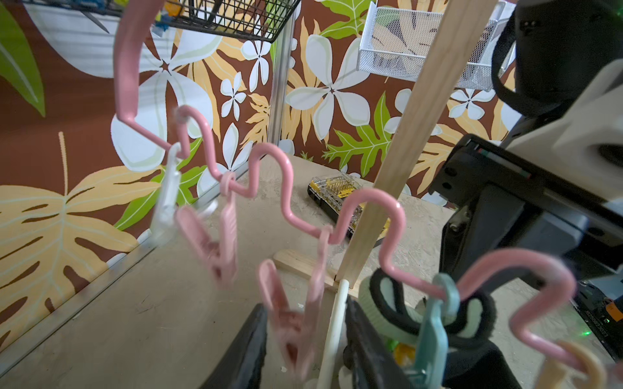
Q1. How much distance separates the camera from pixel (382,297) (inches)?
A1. ~4 inches.

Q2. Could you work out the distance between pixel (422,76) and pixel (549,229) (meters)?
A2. ~0.12 meters.

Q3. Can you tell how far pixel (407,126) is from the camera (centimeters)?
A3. ~19 centimeters.

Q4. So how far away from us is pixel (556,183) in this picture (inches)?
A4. ~5 inches.

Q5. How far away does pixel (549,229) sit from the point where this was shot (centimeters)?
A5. ~11 centimeters.

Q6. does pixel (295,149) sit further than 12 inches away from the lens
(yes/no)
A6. Yes.

